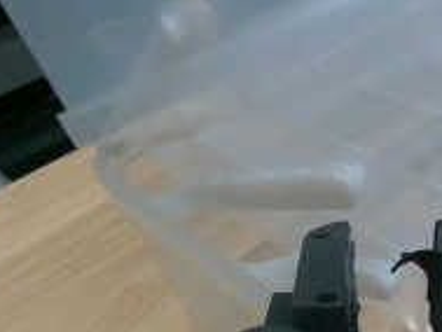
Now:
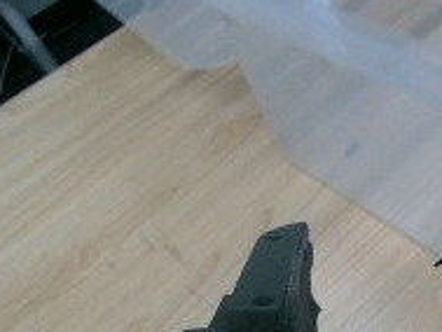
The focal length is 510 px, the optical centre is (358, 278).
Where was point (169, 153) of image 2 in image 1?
[70, 316]
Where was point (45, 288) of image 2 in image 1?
out of view
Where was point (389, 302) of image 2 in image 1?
out of view
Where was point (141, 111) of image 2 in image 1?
[47, 264]
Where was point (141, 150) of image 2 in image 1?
[40, 311]
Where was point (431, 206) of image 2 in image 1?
out of view
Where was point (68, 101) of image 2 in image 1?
out of view
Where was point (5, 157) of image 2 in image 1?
out of view
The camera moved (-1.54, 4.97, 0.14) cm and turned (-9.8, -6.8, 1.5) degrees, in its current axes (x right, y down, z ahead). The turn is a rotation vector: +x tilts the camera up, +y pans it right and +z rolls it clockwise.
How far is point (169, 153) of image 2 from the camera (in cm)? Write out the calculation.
In image 1: (70, 316)
Lens distortion: small
Corrected for the turn = (70, 316) rotated by (9.8, 6.8, -1.5) degrees = (145, 235)
Disparity in y = 235 - 153 = 82 px
Pixels from centre = 235 - 278 = -43 px
Depth = (focal length * move down - pixels from centre * move ahead) / disparity = (510 * 4.97 - (-43) * 0.14) / 82 = (2534.7 - (-6.02)) / 82 = 2540.72 / 82 = 31.0 cm
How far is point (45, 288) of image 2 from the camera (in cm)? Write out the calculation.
In image 1: out of view, so can't triangulate
Estimated depth ≈ 26.3 cm
